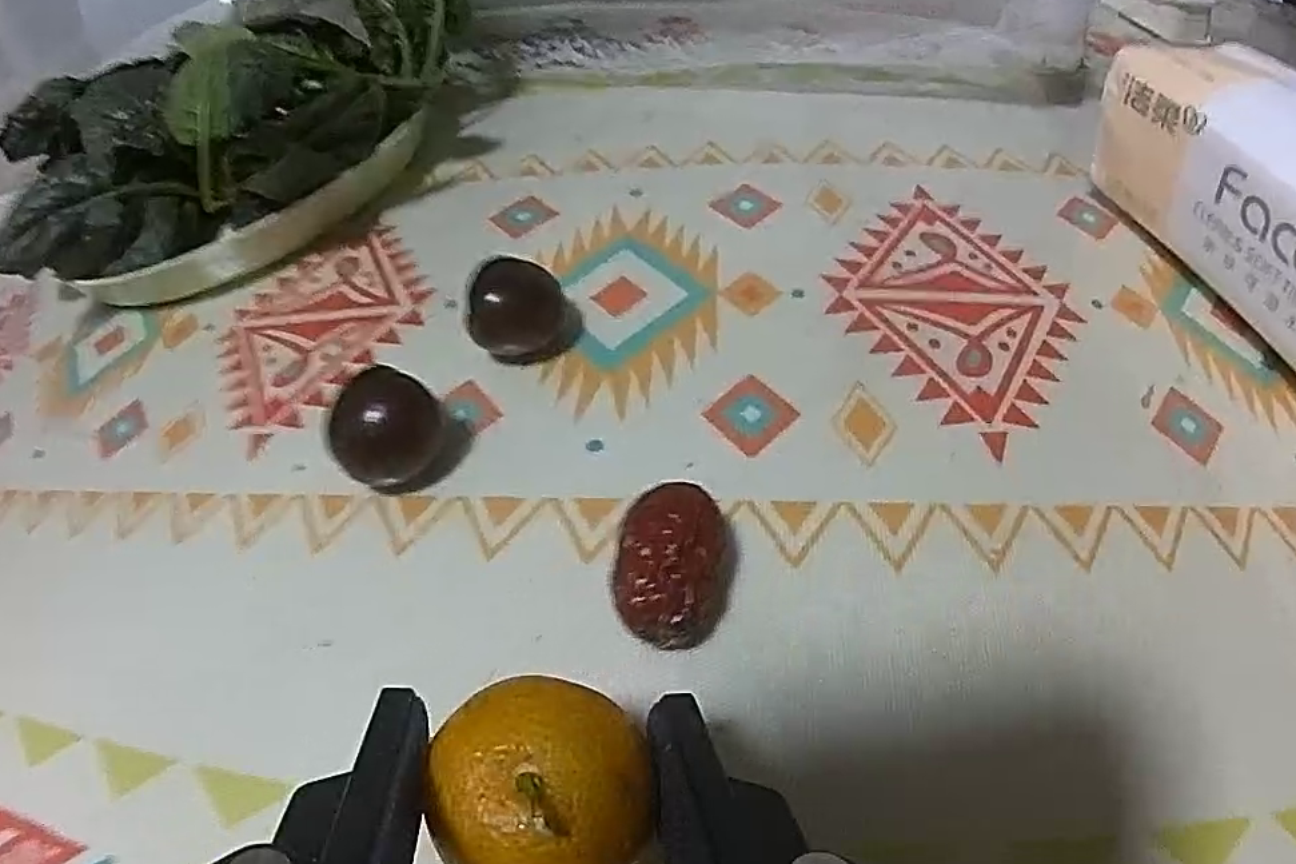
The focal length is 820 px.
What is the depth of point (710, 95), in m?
0.289
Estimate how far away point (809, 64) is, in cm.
27.3
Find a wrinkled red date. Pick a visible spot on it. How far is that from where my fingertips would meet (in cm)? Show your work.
Where the fingertips would meet: at (536, 726), depth ≈ 12.9 cm
Wrinkled red date: at (670, 566), depth ≈ 14.4 cm
Forward = object depth − fingertip depth = 14.4 − 12.9 = 1.5 cm
Right of the fingertips ≈ 2.4 cm
Down from the fingertips ≈ -2.5 cm
Total distance = √(forward² + right² + down²) = √(1.5² + 2.4² + (-2.5)²) = 3.8 cm
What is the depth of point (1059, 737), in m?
0.122
